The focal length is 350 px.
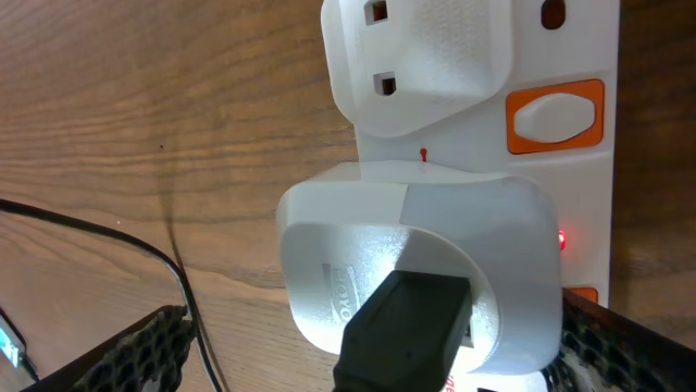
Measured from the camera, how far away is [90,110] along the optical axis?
210 mm

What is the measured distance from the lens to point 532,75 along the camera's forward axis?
0.268 ft

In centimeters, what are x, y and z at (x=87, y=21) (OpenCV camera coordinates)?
(-13.7, -9.2, 18.6)

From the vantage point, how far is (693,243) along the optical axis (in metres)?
0.096

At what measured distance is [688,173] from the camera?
0.093m

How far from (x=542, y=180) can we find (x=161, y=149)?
18.1 cm

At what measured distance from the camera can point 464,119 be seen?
0.294 feet

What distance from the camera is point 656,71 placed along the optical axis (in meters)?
0.089

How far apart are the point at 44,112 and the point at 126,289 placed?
0.438 ft

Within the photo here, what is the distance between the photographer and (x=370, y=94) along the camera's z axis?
0.097m

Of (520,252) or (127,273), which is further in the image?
(127,273)

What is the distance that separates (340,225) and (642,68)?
0.088 m

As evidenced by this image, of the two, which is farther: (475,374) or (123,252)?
(123,252)

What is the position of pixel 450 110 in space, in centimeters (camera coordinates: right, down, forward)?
(2.7, -2.1, 8.9)

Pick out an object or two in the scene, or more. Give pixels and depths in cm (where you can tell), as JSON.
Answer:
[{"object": "chunky white adapter", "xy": [413, 250], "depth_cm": 7.2}, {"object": "orange rocker switch", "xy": [555, 114], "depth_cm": 8.3}, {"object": "tiny red lamp", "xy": [561, 236]}]

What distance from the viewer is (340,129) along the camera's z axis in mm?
136

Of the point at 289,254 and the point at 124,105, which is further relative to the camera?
the point at 124,105

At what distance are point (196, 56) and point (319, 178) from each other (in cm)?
10.6
